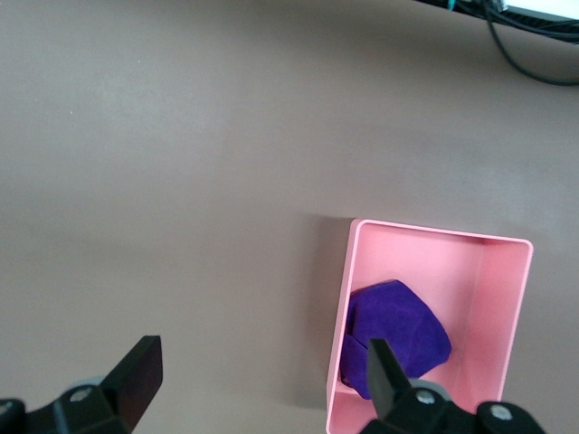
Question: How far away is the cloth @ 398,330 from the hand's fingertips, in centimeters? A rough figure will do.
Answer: 44 cm

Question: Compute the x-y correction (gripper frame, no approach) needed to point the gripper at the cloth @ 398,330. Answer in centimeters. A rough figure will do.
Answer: 18 cm right, 16 cm down

